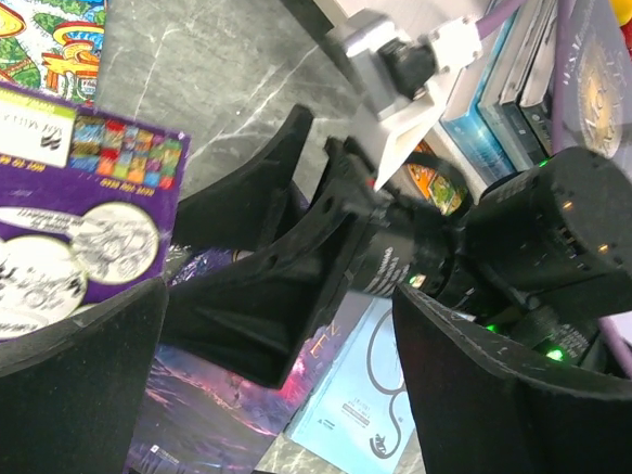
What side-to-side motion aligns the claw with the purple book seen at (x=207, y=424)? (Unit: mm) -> left: 55 millimeters
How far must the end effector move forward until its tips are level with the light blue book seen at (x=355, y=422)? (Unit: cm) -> 4.0 centimeters
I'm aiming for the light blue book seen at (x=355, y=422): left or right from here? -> right
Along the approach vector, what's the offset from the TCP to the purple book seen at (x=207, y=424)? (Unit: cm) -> 0.6 centimeters
